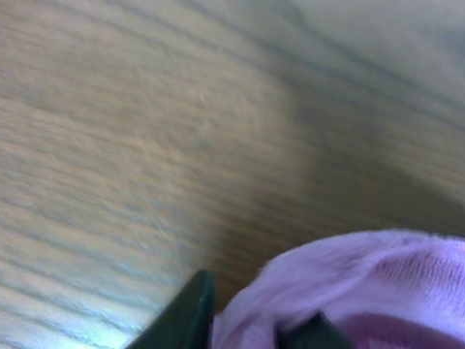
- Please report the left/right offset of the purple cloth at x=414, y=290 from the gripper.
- 7.3 centimeters right
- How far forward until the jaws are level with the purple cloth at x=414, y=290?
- 2.5 centimeters
